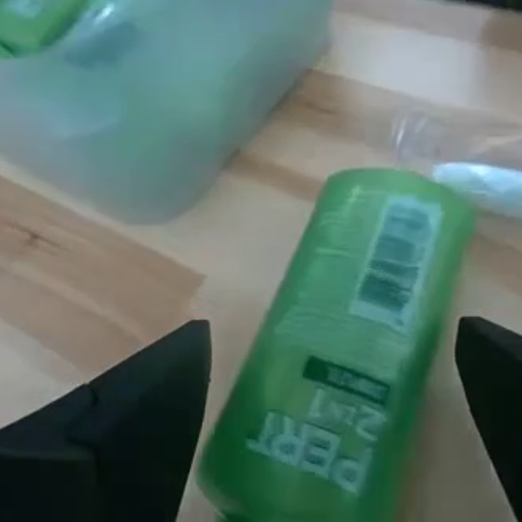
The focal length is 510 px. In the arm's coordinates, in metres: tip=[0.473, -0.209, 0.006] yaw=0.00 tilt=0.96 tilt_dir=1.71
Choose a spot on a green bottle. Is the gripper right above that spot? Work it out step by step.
Green bottle: at (347, 356)
Where the gripper would land: (340, 333)
Gap right in the image: about 0.002 m
Gap up in the image: about -0.009 m
Image right, in the arm's axes = (cos(yaw), sin(yaw)) = (cos(0.00), sin(0.00)) = (1.000, 0.000)
Image up, in the arm's axes = (-sin(yaw), cos(yaw)) = (0.000, 1.000)
Move = gap right * image right + gap up * image up = 0.002 * (1.000, 0.000) + (-0.009) * (0.000, 1.000) = (0.002, -0.009) m
Target = tip + move = (0.473, -0.209) + (0.002, -0.009) = (0.475, -0.218) m
Length of the move = sqrt(0.002^2 + (-0.009)^2) = 0.009 m
Lined up (within 0.02 m)? 0.009 < 0.02, so yes
